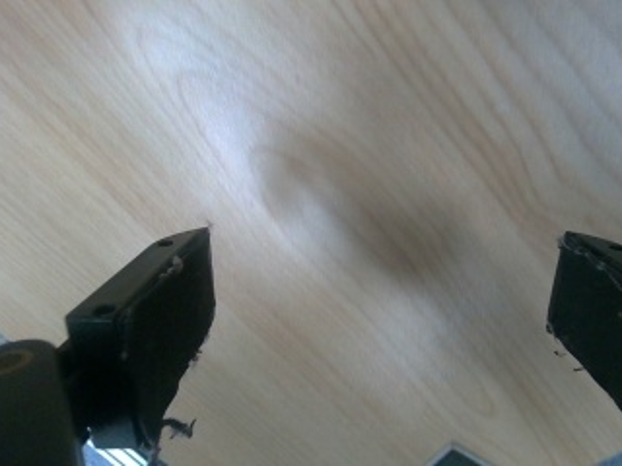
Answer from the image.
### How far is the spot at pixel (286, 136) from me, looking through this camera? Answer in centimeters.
12.5

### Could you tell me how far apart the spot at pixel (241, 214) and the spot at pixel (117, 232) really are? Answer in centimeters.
4.4

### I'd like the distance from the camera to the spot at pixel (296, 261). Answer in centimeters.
14.0

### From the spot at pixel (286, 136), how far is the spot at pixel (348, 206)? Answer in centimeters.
2.8

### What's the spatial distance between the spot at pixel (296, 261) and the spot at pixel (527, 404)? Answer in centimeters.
9.9

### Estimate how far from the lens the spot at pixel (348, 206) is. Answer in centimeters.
13.0

